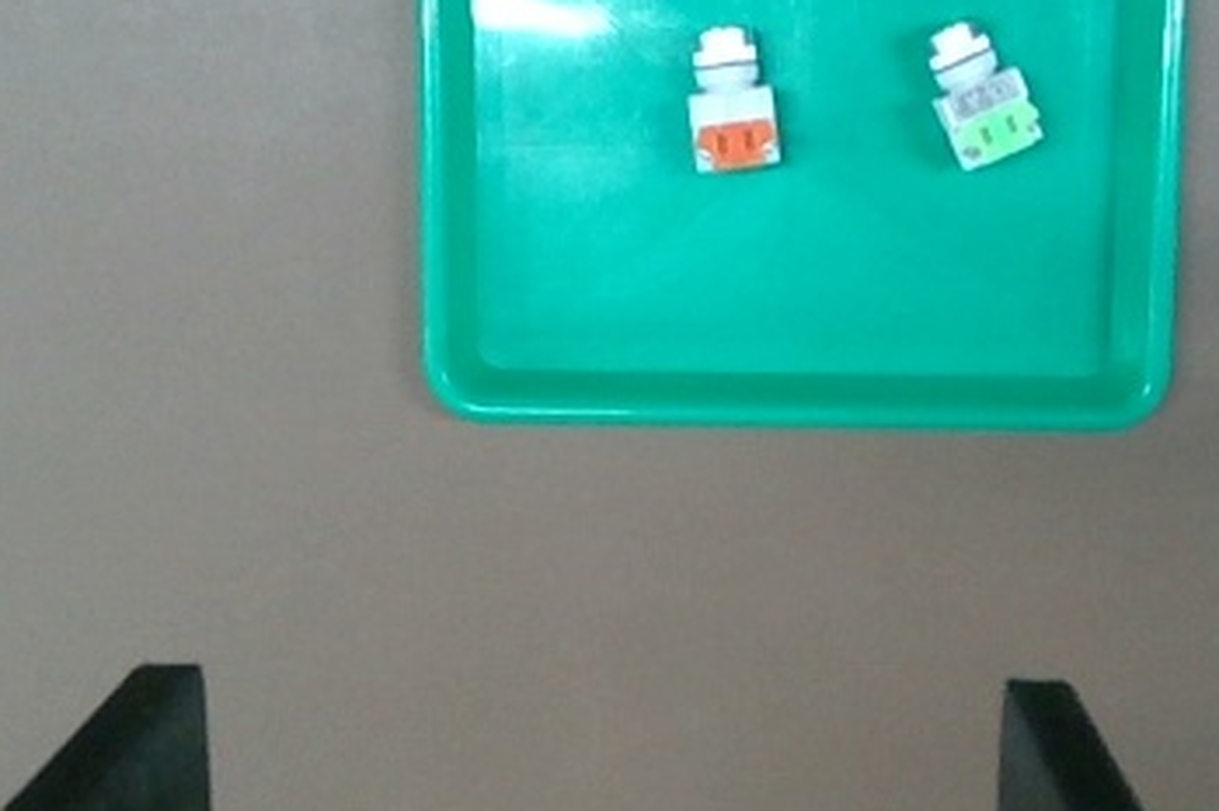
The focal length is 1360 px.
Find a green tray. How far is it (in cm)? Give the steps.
Position in the image: (862, 283)
Edges: (423, 142), (1175, 142)
Span in the image = 1175 - 423 = 752 px
True span ≈ 33.5 cm
Distance = focal length * true span / span in the image = 1360 * 33.5 / 752 = 60.6 cm
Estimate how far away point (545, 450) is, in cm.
64.3
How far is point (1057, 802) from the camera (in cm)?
12.4
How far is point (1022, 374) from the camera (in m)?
0.630
